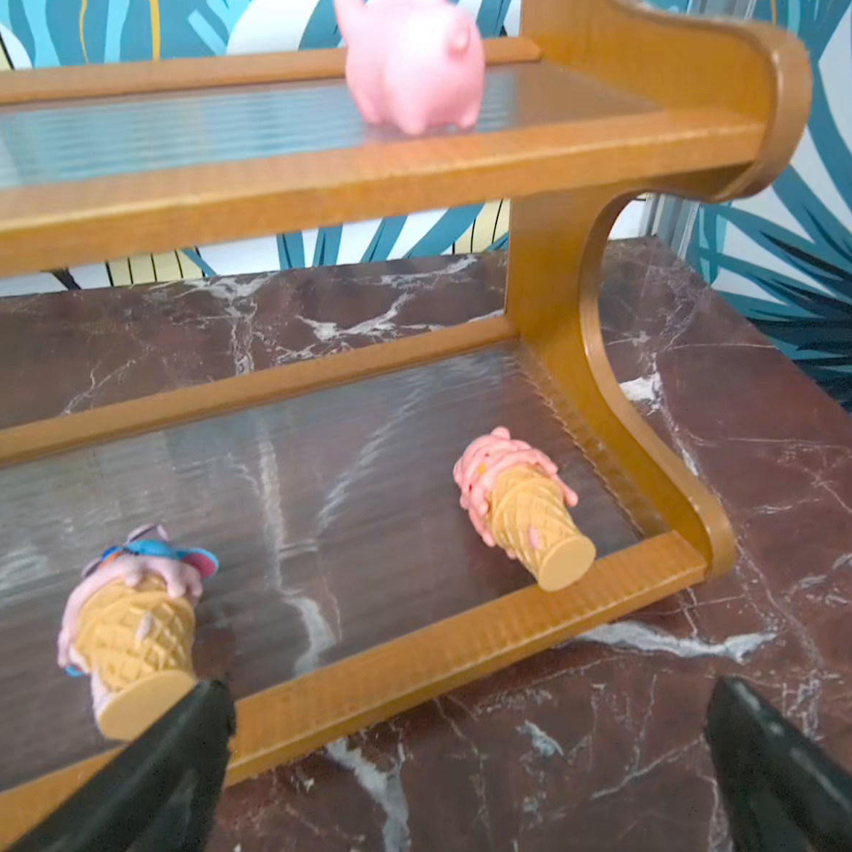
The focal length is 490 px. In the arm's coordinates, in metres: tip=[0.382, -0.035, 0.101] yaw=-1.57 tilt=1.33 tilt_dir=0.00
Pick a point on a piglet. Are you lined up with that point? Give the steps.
Piglet: at (413, 72)
Going straight down, the gripper lands at: (469, 832)
Offset right in the picture ~ -0.014 m
Offset up in the picture ~ 0.106 m
Picture right, in the arm's axes = (cos(yaw), sin(yaw)) = (cos(-1.57), sin(-1.57)) = (0.001, -1.000)
Picture up, in the arm's axes = (-sin(yaw), cos(yaw)) = (1.000, 0.001)
Move = offset right * picture right + offset up * picture up = -0.014 * (0.001, -1.000) + 0.106 * (1.000, 0.001) = (0.106, 0.014) m
Target = tip + move = (0.382, -0.035) + (0.106, 0.014) = (0.488, -0.021) m
Distance to move = sqrt(0.106**2 + 0.014**2) = 0.107 m
Lined up (within 0.02 m)? 0.107 >= 0.02, so no
